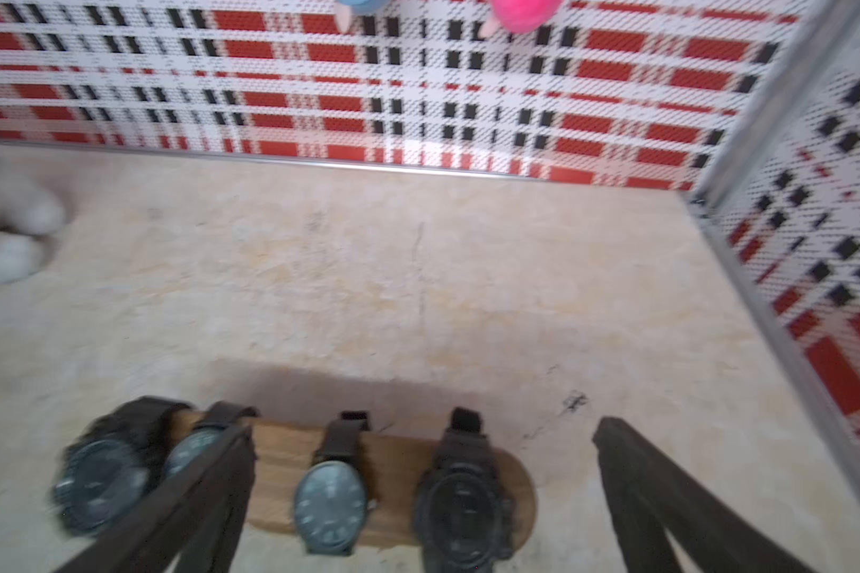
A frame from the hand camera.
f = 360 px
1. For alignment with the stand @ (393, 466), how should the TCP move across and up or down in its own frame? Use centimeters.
left by 1.8 centimeters, then down by 11.1 centimeters
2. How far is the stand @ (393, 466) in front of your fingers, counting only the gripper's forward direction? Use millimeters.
~71 millimeters
